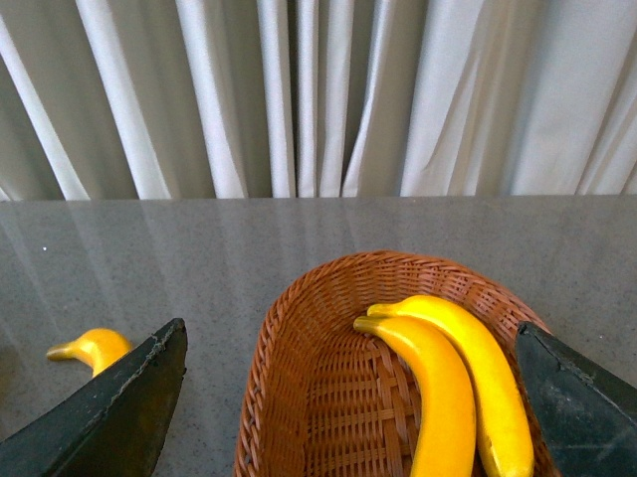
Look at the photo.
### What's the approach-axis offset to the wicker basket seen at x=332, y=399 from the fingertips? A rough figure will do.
Approximately 15 centimetres.

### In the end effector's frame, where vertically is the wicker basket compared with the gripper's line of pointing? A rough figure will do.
Down: 21 centimetres.

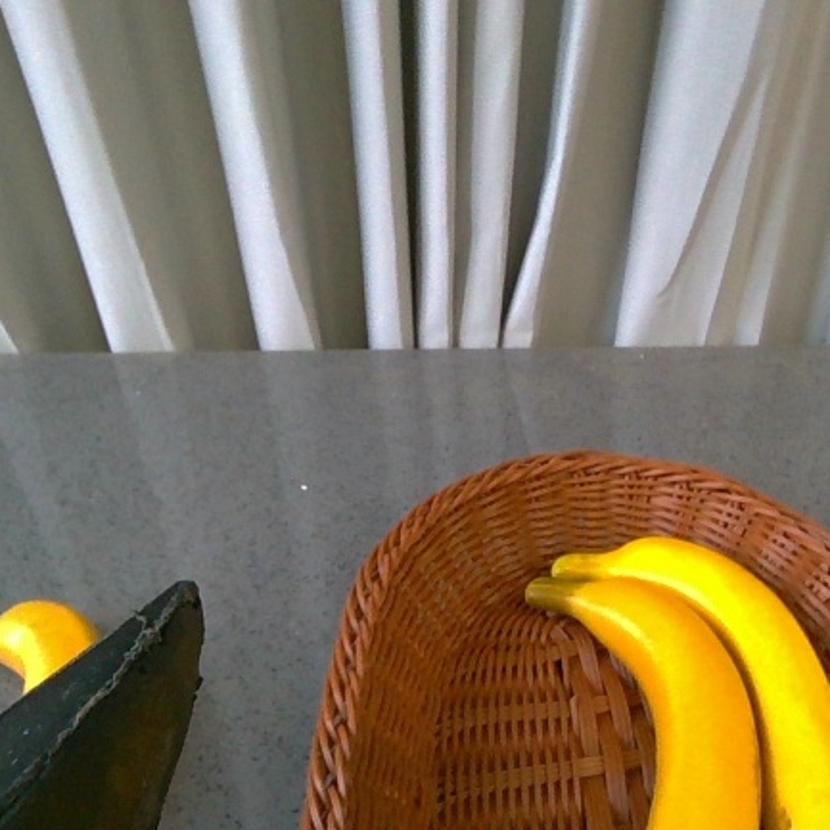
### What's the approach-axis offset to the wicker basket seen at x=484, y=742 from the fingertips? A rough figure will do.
Approximately 14 centimetres.

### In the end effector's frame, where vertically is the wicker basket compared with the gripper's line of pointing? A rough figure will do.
Down: 21 centimetres.

